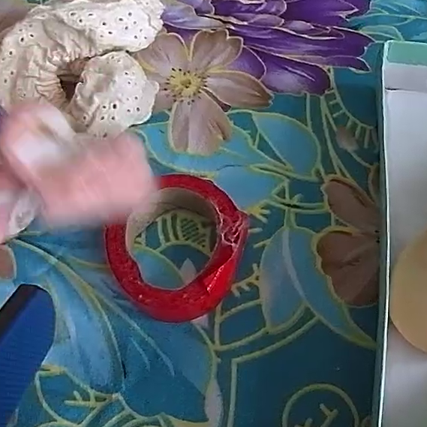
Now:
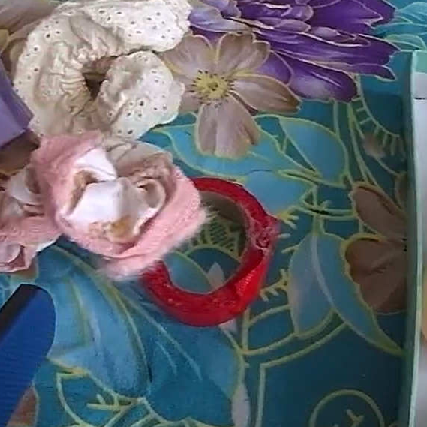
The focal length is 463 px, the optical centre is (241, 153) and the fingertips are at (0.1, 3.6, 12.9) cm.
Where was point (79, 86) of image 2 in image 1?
[54, 88]
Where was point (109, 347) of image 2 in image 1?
[85, 345]
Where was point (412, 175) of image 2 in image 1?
[382, 166]
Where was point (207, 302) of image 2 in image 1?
[177, 298]
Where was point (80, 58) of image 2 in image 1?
[55, 61]
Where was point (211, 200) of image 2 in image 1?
[181, 196]
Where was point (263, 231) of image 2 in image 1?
[232, 226]
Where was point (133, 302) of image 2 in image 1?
[107, 299]
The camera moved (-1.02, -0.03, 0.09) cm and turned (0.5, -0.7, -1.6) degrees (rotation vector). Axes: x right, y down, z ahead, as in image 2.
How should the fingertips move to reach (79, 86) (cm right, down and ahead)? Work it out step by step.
In image 1: (54, 88)
Lens distortion: too large to triangulate
Depth ~ 22.4 cm
Right of the camera ~ -8.3 cm
Down from the camera ~ -3.4 cm
Offset = (right, down, depth) - fingertips = (-8.3, -3.4, 22.4) - (0.1, 3.6, 12.9) = (-8.4, -7.0, 9.5) cm
Would closing now pinch that exact spot? no
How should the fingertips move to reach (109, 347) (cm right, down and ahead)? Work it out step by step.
In image 1: (85, 345)
Lens distortion: too large to triangulate
Depth ~ 15.5 cm
Right of the camera ~ -4.9 cm
Down from the camera ~ 7.2 cm
Offset = (right, down, depth) - fingertips = (-4.9, 7.2, 15.5) - (0.1, 3.6, 12.9) = (-5.0, 3.6, 2.6) cm
Would closing now pinch that exact spot? no
